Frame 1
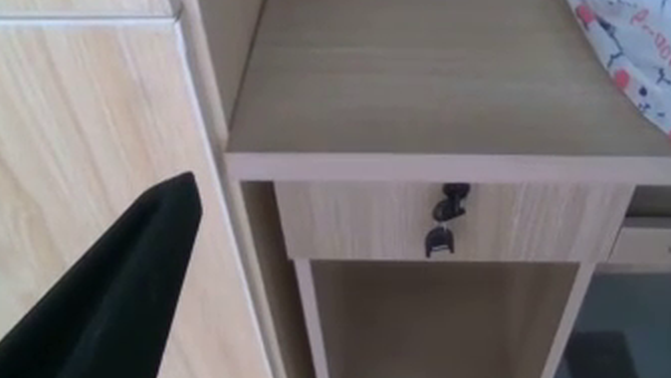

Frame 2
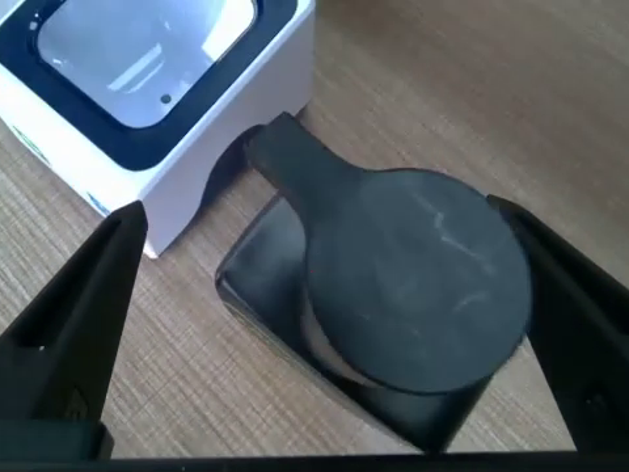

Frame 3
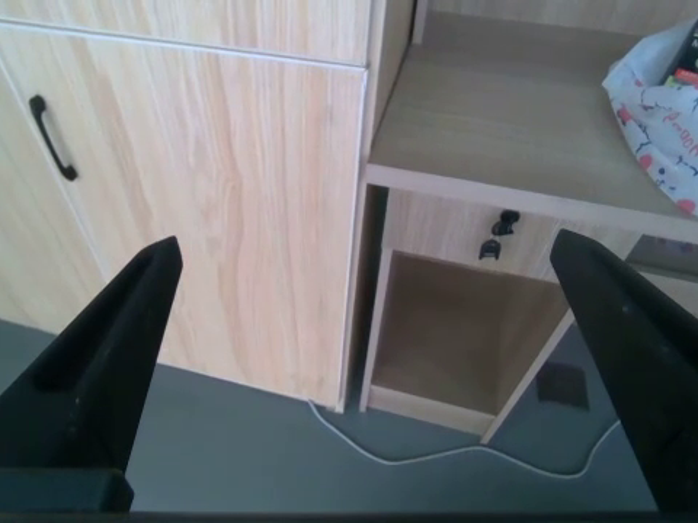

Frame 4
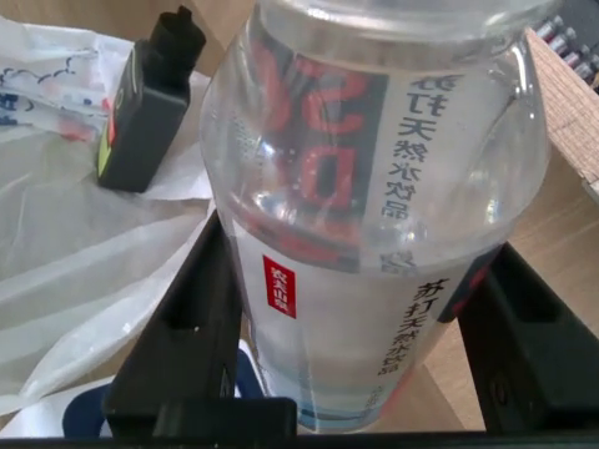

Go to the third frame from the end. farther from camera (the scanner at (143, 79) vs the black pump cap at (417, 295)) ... scanner
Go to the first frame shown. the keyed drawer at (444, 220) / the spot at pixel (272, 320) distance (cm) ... 25
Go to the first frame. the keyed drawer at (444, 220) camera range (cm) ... 51
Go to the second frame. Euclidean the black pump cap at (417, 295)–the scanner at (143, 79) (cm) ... 13
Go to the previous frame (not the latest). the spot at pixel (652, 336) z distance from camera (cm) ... 9
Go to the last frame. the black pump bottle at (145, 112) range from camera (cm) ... 27
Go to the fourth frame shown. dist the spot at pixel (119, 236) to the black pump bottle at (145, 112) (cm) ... 9
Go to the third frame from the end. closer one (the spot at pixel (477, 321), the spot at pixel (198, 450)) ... spot at pixel (477, 321)
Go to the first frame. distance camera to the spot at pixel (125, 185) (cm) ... 52
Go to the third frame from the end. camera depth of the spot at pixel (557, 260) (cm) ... 10
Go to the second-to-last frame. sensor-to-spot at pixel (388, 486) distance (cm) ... 99
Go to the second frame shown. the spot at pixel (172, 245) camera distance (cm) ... 18
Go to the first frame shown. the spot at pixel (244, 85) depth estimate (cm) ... 54
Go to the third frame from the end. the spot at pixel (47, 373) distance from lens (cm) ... 7
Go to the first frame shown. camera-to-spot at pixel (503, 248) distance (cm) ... 57
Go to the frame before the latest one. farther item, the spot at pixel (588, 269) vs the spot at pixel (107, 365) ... spot at pixel (588, 269)
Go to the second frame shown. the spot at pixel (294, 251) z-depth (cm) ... 9
